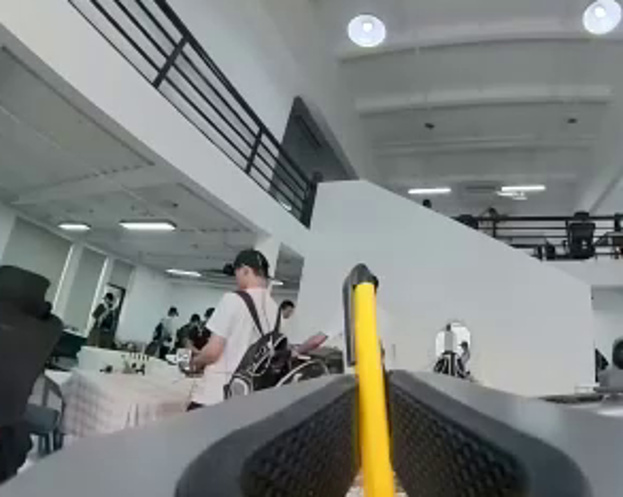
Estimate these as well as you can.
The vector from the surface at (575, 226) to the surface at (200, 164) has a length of 6.238 m.
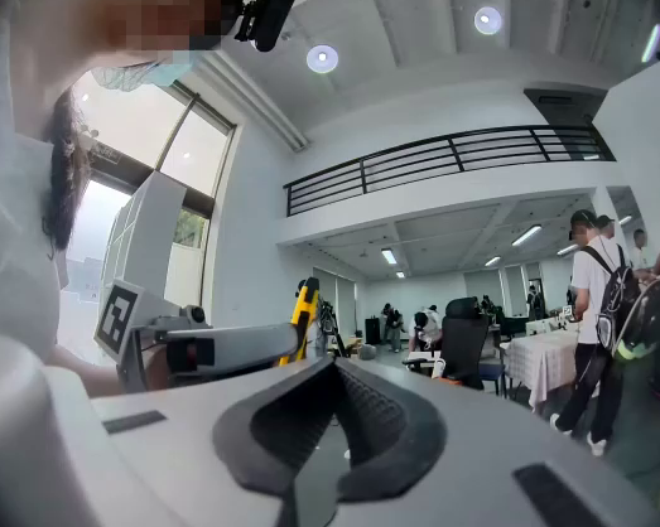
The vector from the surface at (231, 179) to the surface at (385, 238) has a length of 2.910 m.
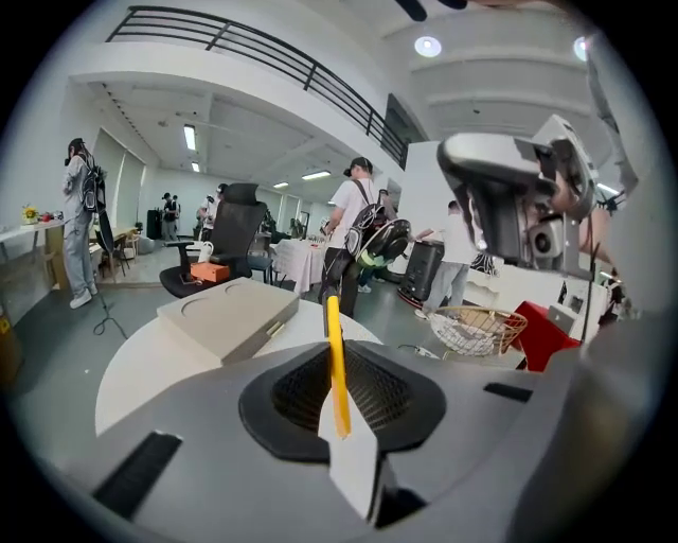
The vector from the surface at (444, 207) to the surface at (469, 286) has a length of 1.845 m.
